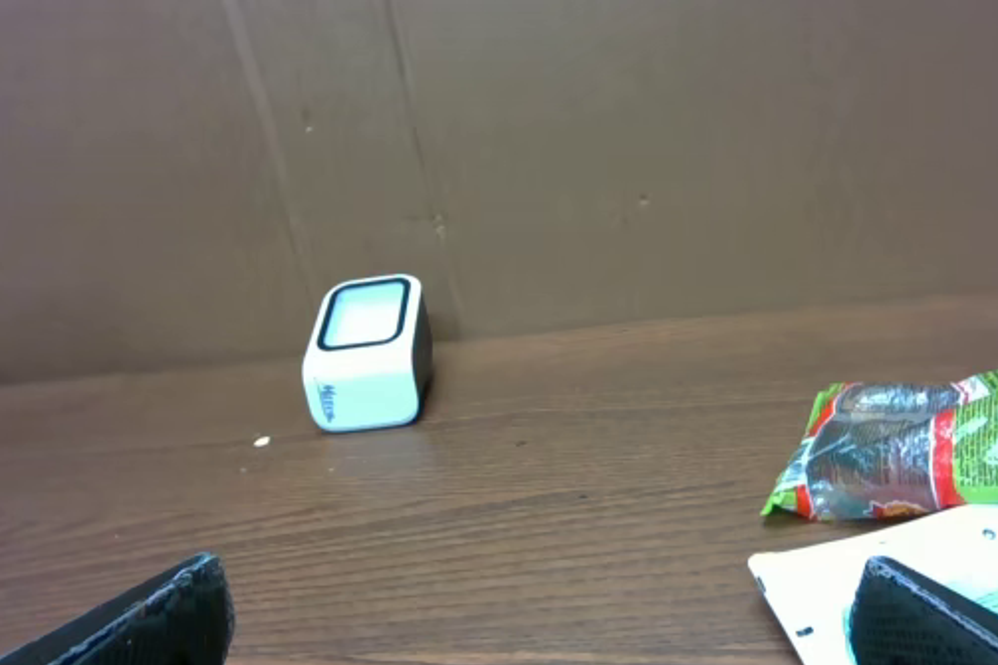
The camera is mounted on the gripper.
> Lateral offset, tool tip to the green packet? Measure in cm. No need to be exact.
19 centimetres to the right
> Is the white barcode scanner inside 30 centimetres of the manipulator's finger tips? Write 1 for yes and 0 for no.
0
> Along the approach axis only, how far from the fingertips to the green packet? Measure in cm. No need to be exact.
20 centimetres
